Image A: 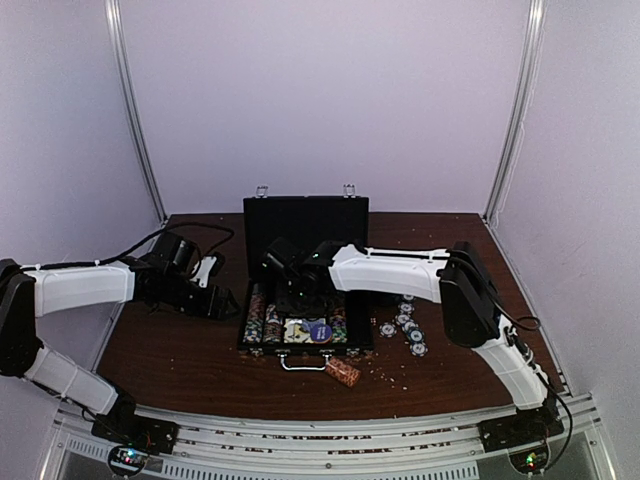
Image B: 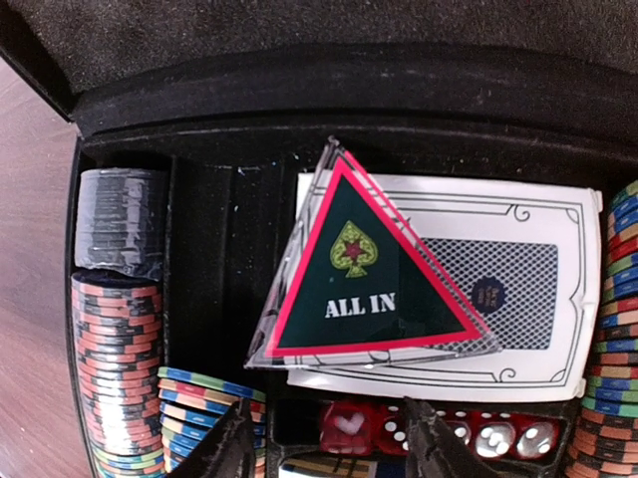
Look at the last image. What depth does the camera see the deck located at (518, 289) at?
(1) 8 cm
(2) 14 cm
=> 1
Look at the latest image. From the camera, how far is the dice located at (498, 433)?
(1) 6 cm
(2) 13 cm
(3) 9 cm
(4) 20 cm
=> 3
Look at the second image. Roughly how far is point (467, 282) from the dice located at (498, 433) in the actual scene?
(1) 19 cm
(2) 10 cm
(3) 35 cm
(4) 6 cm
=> 4
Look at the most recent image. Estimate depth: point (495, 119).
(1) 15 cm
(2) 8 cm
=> 2
